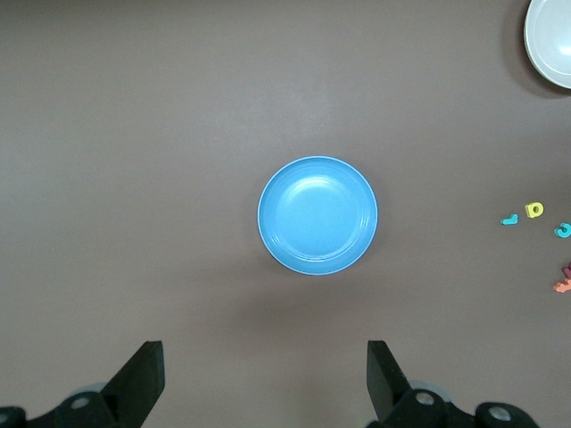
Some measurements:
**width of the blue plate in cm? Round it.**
20 centimetres.

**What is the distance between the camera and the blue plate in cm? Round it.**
59 centimetres.

